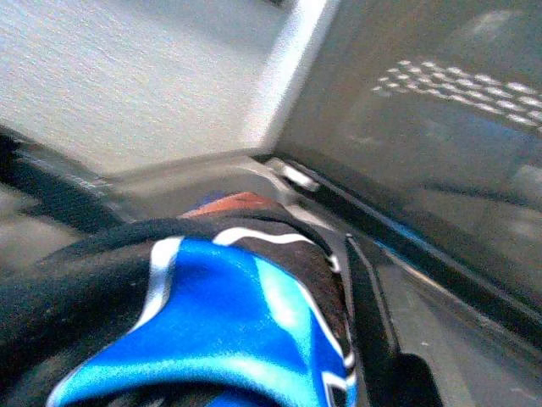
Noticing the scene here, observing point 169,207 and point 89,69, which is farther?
point 89,69

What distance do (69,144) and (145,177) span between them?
7.13 inches

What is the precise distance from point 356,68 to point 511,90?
12.1 cm

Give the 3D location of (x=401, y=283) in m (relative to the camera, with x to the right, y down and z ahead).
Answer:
(0.029, 0.019, 0.077)

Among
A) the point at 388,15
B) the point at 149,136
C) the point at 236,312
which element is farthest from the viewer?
the point at 149,136

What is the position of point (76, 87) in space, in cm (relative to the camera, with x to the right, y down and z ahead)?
(-20.0, -11.5, 35.1)

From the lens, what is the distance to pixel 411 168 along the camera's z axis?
296 mm

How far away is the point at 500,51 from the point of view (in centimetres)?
25.2

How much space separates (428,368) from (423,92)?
0.27 m

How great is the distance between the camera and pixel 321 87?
32.5cm

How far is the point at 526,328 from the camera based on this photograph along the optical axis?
253 mm

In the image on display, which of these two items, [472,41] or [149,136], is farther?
[149,136]

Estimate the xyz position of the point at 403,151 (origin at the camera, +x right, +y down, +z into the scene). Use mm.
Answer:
(115, -42, 298)

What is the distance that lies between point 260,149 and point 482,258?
0.22 meters

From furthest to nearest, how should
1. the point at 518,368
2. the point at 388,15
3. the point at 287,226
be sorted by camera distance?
the point at 388,15 → the point at 518,368 → the point at 287,226

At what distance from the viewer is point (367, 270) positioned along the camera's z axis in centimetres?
8.2

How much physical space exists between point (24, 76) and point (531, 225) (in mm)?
443

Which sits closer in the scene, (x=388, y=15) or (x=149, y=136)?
(x=388, y=15)

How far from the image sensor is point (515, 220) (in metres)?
0.26

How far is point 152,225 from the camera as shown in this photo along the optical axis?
0.07 m

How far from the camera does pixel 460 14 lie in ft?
0.86

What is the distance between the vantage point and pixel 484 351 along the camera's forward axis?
0.25 m

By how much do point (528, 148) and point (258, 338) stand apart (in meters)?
0.28
